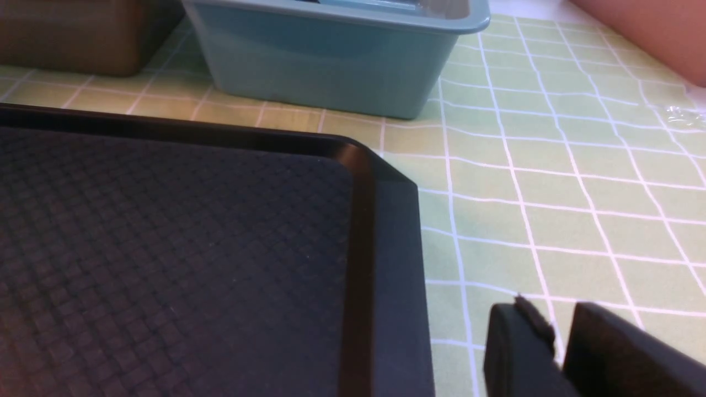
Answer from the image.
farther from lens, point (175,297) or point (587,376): point (175,297)
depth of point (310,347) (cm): 22.9
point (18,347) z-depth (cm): 22.0
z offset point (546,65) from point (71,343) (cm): 25.1
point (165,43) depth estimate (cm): 43.1
